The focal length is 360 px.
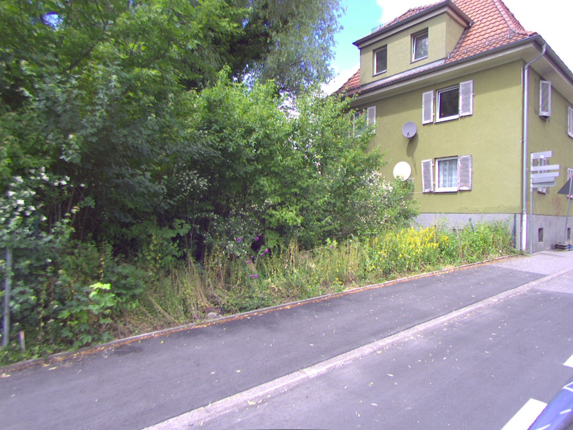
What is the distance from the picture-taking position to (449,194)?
1395 centimetres

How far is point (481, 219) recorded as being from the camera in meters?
11.2

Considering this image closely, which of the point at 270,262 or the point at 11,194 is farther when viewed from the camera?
the point at 270,262

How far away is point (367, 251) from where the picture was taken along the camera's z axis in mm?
7581

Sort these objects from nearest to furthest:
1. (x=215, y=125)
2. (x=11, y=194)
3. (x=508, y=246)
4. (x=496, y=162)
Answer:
(x=11, y=194), (x=215, y=125), (x=508, y=246), (x=496, y=162)

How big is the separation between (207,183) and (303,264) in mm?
2313

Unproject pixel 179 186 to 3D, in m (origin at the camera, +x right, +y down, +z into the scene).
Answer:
(-1.76, -0.45, 5.84)

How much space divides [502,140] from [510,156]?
642 millimetres

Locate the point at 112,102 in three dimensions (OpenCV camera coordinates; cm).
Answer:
(-182, -113, 373)

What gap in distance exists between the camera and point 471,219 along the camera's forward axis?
35.9 feet

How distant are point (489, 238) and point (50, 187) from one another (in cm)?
1139

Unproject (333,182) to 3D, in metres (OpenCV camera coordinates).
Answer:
(1.18, -0.78, 8.99)

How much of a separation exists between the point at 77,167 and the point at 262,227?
4.05 metres

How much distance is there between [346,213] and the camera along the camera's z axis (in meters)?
8.71

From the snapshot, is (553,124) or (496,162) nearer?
(496,162)

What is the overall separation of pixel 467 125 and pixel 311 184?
348 inches

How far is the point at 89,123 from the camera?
3.66 meters

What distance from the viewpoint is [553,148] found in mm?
14236

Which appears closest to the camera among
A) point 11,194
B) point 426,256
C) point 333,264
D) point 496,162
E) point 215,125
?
point 11,194

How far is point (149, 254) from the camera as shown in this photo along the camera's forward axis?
5.25 metres

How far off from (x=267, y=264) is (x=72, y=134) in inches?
151

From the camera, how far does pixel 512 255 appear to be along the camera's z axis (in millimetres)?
11305

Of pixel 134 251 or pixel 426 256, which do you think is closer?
pixel 134 251
